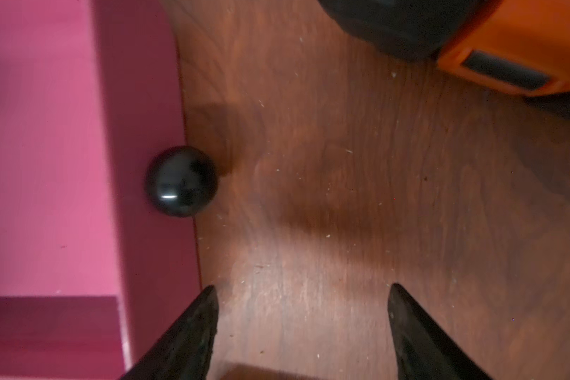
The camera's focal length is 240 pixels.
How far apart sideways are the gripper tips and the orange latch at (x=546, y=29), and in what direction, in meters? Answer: Right: 0.055 meters.
